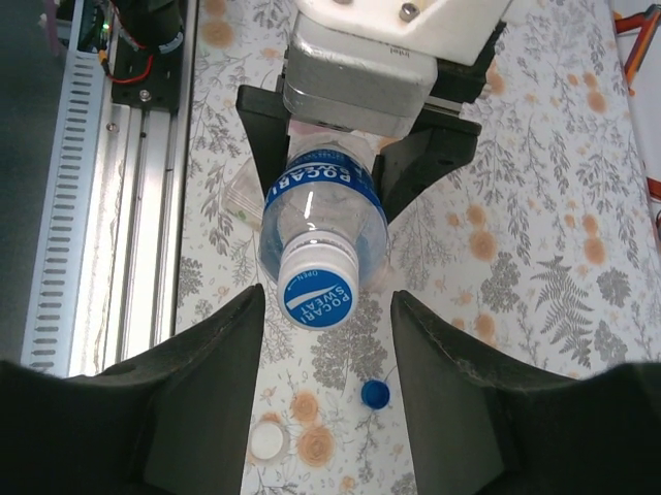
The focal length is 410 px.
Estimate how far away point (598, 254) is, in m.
0.60
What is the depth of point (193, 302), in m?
0.43
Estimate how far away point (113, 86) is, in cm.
44.5
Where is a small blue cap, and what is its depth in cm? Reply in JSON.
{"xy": [375, 394], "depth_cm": 45.5}
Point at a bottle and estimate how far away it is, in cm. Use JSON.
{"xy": [324, 227], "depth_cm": 16.6}
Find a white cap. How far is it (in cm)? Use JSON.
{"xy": [317, 281], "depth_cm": 14.1}
